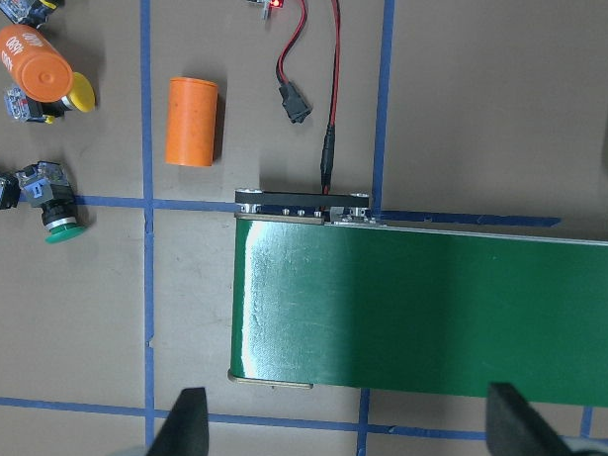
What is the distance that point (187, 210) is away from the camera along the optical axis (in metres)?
0.486

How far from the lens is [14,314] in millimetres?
515

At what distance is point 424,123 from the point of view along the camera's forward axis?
1.502ft

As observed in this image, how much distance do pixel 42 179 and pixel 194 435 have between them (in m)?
0.415

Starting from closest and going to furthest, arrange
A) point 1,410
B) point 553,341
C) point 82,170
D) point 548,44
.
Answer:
1. point 553,341
2. point 548,44
3. point 82,170
4. point 1,410

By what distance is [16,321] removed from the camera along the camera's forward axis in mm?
516

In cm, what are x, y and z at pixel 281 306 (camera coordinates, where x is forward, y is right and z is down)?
(41.8, -2.1, 7.1)

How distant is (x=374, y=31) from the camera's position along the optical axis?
44.9 centimetres

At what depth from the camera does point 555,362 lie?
40.9 centimetres

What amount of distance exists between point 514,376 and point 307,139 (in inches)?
11.68

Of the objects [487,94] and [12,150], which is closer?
[487,94]

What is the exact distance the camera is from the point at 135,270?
1.637 ft

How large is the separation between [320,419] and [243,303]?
0.185 m

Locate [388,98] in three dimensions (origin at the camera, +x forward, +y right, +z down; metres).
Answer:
(0.457, 0.084, -0.129)

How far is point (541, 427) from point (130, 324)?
47.0 centimetres

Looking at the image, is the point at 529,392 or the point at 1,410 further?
the point at 1,410

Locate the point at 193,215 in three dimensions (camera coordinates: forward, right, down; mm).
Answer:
(487, -117, -14)

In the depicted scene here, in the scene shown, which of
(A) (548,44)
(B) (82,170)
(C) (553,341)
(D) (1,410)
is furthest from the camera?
(D) (1,410)

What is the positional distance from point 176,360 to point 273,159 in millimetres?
247

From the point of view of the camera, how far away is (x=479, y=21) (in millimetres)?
442

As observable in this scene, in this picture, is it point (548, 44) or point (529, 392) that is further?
point (548, 44)

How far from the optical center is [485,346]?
411 millimetres

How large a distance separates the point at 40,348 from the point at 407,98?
48.5cm
